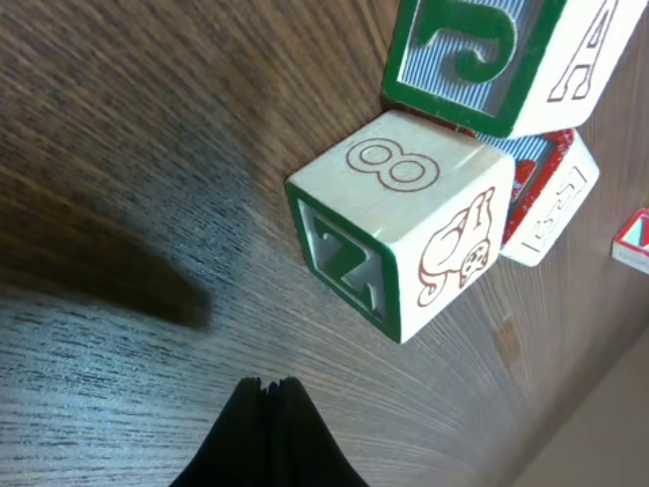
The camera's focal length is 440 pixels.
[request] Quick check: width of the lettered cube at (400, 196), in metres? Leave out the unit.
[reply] 0.041
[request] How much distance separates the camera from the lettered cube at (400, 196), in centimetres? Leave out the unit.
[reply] 7.4
